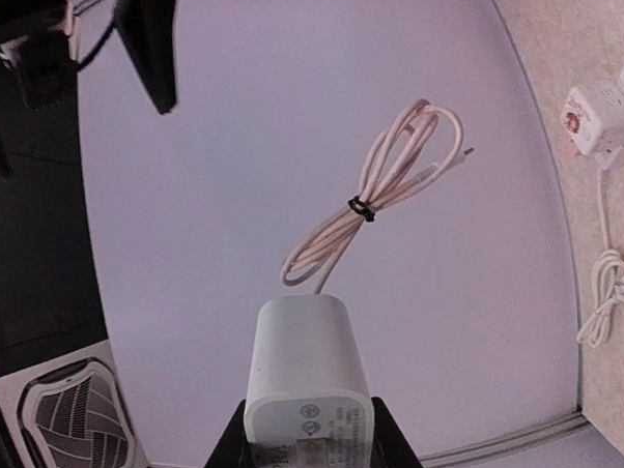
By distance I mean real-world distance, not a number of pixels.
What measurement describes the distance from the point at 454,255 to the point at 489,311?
0.117 m

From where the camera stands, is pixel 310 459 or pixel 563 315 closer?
pixel 310 459

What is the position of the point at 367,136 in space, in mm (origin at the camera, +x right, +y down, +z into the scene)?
(94, -165, 600)

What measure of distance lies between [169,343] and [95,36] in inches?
29.43

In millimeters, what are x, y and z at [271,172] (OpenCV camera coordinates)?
(-71, -108, 632)

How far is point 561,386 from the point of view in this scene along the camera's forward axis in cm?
53.4

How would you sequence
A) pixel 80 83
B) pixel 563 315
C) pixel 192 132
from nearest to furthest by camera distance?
pixel 563 315
pixel 192 132
pixel 80 83

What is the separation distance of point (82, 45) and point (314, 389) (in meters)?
0.999

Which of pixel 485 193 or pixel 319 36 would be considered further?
pixel 319 36

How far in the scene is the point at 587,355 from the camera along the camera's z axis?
18.72 inches

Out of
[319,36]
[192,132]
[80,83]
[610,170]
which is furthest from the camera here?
[80,83]

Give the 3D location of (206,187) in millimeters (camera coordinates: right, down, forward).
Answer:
(-194, -85, 655)

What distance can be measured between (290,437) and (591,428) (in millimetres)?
755

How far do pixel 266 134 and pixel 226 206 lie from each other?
0.489 feet

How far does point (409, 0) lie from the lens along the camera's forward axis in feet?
1.903

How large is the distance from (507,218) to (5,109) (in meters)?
1.826

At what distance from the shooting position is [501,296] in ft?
1.834

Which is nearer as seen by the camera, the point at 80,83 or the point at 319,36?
the point at 319,36

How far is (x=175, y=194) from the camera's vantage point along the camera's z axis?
669 millimetres

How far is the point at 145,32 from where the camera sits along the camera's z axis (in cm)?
14.3

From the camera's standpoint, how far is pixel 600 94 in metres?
0.262

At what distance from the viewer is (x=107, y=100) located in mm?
707

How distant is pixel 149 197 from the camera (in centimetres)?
68.1
